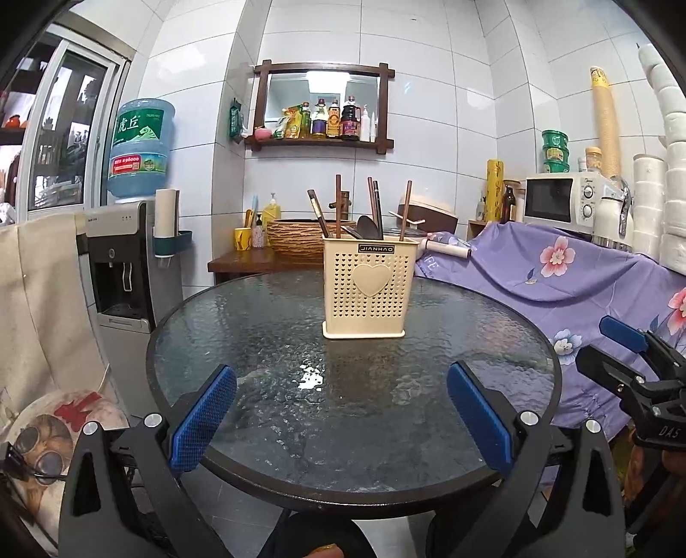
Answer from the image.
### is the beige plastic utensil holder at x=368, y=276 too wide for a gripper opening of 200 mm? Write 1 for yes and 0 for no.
0

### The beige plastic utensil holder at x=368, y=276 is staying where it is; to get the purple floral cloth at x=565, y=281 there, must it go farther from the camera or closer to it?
closer

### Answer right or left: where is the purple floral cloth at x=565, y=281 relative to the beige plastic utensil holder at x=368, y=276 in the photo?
right

